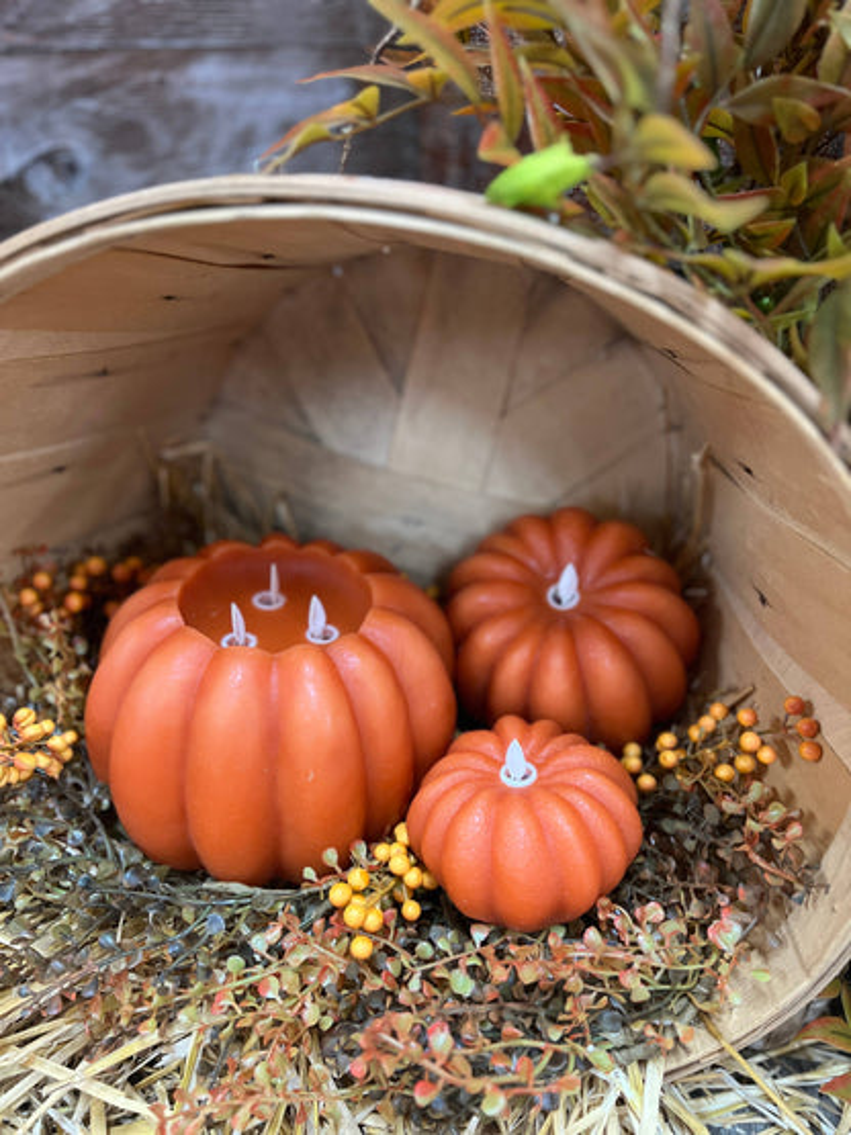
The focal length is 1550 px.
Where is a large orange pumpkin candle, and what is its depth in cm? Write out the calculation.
Position in the image: (266, 704)
Opposite edges: (111, 782), (442, 618)
Size in the image = sqrt((442 - 111)^2 + (782 - 618)^2) = 369 px
Physical size: about 19.4 cm
Depth = focal length * physical size / size in the image = 1550 * 19.4 / 369 = 81.5 cm
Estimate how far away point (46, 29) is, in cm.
106.5
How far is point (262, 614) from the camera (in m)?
0.872
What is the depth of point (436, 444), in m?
1.006
